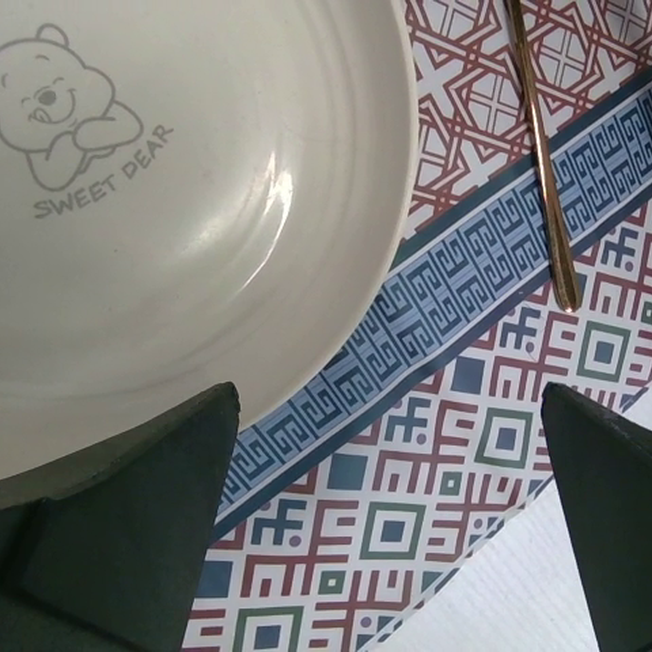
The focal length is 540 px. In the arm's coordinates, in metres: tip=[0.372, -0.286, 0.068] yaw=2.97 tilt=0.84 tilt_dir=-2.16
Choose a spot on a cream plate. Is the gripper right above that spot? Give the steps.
Cream plate: pixel (160, 204)
Going straight down, the gripper lands at: (333, 363)
Offset right in the picture ≈ -0.055 m
Offset up in the picture ≈ 0.055 m
Picture right, in the arm's axes = (cos(yaw), sin(yaw)) = (cos(2.97), sin(2.97)) = (-0.985, 0.171)
Picture up, in the arm's axes = (-sin(yaw), cos(yaw)) = (-0.171, -0.985)
Move = offset right × picture right + offset up × picture up = -0.055 × (-0.985, 0.171) + 0.055 × (-0.171, -0.985) = (0.045, -0.064) m
Target = tip + move = (0.372, -0.286) + (0.045, -0.064) = (0.417, -0.350) m
Length of the move = √(0.045² + (-0.064)²) = 0.078 m
Lined up (within 0.02 m)? 0.078 ≥ 0.02, so no
